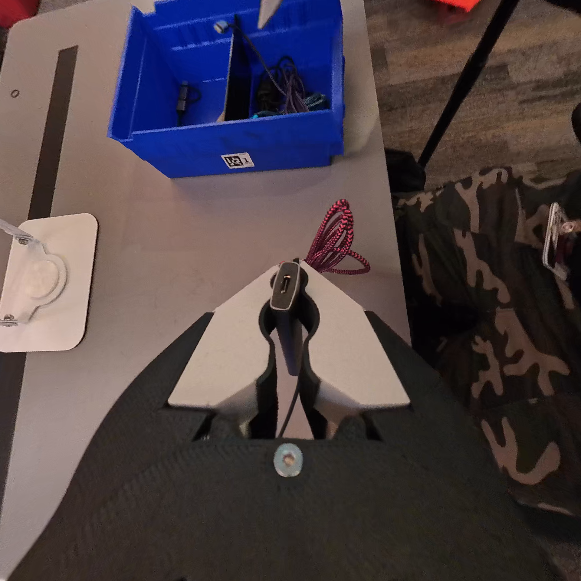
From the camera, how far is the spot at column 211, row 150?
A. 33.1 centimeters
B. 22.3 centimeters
A
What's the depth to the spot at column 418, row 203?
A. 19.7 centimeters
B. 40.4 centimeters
B
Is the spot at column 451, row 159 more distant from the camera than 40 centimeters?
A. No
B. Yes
B
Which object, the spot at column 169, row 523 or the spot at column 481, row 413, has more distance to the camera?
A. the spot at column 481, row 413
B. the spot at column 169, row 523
A
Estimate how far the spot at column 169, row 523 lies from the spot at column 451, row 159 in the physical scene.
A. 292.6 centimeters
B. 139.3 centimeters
B
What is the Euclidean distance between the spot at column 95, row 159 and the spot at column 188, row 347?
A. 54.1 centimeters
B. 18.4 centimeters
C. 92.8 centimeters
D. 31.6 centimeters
A
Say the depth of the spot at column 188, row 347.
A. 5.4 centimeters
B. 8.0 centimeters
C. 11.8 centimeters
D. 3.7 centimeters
B
